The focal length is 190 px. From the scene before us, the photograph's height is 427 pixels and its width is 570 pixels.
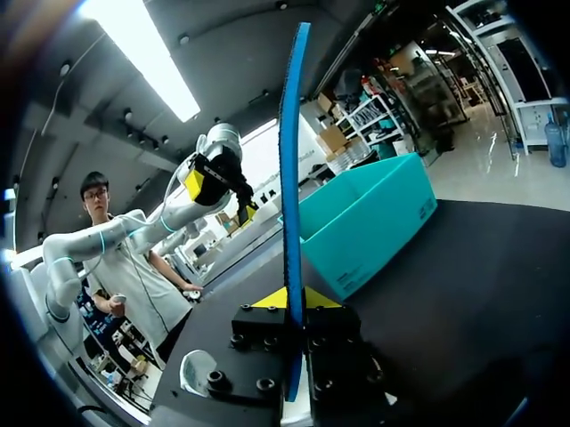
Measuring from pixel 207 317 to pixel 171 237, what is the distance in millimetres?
1393

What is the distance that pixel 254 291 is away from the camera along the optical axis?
0.587 metres

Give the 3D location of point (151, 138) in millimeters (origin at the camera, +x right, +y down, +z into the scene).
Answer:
(-2913, -1621, 2640)

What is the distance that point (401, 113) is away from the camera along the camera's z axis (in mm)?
2250

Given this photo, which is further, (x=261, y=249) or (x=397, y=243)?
(x=261, y=249)

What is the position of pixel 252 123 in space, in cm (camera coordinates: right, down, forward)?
(-118.5, -253.3, 437.7)

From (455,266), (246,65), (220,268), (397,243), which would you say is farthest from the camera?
(246,65)

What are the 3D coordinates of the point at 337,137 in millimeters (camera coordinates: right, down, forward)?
(571, -1181, 2480)

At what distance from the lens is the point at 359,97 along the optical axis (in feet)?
9.079

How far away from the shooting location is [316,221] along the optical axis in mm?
663

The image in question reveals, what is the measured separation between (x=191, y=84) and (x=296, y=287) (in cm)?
365.6

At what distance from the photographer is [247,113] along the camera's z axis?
169.18 inches

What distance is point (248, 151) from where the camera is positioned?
14.637 feet

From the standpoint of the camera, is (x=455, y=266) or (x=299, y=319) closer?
(x=299, y=319)

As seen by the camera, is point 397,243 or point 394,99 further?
point 394,99

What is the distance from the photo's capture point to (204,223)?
2012 millimetres

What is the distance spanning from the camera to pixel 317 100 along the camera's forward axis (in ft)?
14.891

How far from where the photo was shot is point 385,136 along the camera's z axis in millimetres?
2912

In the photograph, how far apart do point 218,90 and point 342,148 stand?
280.0 centimetres

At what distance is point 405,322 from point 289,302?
204mm

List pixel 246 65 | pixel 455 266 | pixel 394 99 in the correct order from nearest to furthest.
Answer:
pixel 455 266
pixel 394 99
pixel 246 65

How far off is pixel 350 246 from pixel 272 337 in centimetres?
24.7

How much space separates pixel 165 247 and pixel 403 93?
3.898 m
